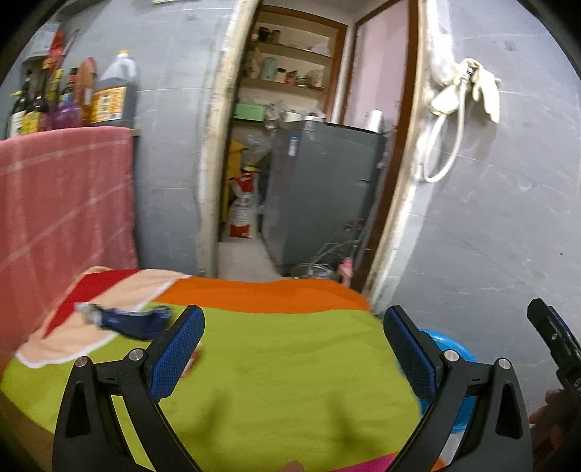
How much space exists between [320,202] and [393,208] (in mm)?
392

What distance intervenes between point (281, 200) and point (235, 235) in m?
0.588

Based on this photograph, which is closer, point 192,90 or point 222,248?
point 192,90

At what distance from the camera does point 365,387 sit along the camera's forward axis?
188 millimetres

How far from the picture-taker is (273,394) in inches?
7.22

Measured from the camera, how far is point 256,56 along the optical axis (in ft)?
4.434

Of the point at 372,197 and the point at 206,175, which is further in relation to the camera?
the point at 372,197

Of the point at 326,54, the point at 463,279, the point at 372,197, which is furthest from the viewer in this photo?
the point at 326,54

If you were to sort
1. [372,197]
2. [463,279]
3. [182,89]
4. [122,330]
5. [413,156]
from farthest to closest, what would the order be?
1. [372,197]
2. [413,156]
3. [463,279]
4. [182,89]
5. [122,330]

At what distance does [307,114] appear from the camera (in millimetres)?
1733

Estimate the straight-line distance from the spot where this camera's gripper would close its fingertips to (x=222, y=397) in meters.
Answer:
0.134

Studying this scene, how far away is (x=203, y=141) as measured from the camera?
54.6 cm

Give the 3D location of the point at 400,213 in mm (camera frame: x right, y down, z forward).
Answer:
(434, -124, 810)

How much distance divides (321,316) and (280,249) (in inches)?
36.68

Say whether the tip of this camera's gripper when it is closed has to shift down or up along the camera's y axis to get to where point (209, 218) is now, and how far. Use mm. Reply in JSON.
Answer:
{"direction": "up", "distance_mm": 116}

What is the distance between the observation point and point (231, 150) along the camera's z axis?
1388mm

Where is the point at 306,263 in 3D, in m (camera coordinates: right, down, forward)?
(0.076, 0.097, 1.172)

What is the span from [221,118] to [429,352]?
664mm

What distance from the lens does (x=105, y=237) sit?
0.361 meters

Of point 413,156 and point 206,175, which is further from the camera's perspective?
point 413,156

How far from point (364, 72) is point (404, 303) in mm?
1598

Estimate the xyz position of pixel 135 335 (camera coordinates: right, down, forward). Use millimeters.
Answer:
(-180, 105, 194)

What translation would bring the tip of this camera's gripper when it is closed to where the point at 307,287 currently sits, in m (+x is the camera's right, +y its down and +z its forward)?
(0.025, 0.034, 0.225)

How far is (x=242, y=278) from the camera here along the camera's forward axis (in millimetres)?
1202

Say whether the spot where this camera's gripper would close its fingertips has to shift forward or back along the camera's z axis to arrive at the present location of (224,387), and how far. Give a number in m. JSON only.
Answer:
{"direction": "forward", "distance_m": 0.049}

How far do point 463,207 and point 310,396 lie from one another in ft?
2.624

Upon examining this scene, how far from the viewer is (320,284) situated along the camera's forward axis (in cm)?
37.9
